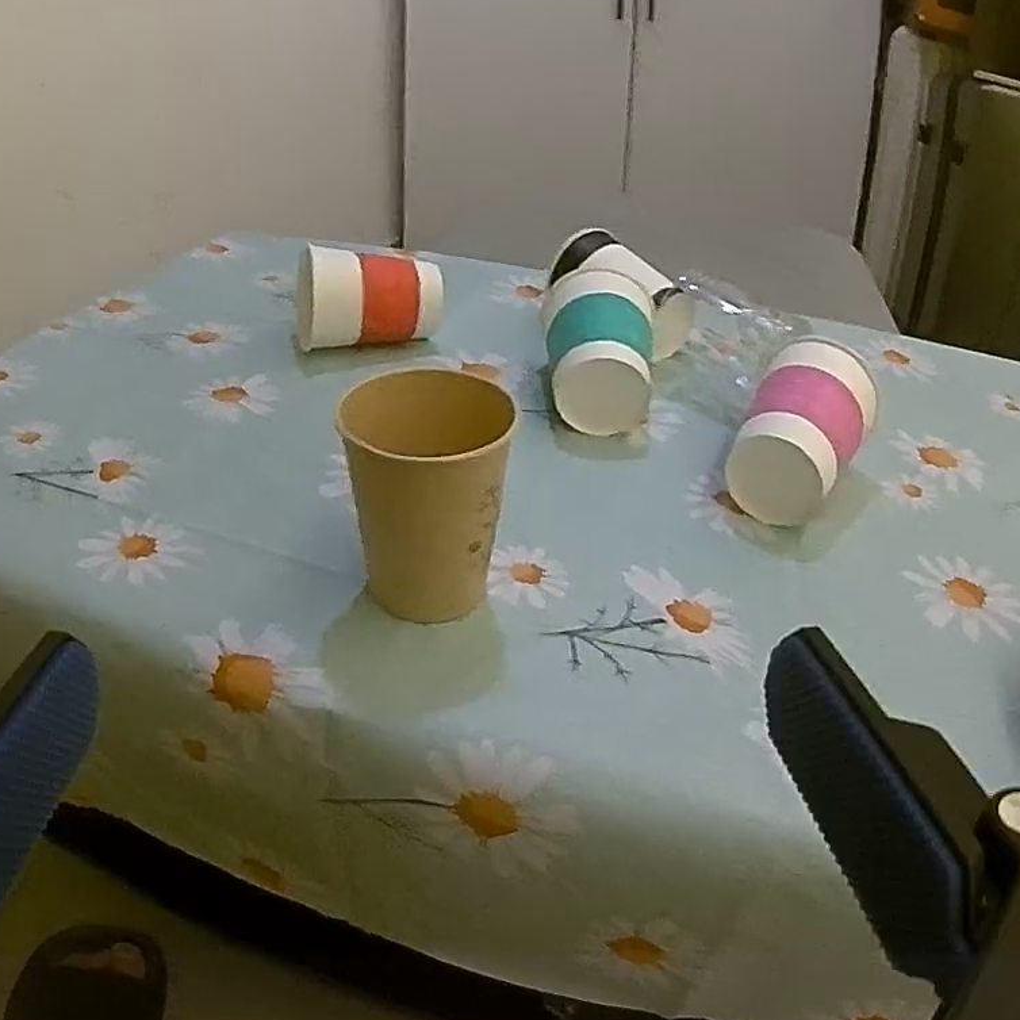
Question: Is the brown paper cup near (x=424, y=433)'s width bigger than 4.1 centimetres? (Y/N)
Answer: Y

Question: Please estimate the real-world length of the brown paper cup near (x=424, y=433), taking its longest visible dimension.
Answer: 10.1 centimetres

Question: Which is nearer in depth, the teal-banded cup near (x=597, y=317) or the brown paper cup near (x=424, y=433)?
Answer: The brown paper cup

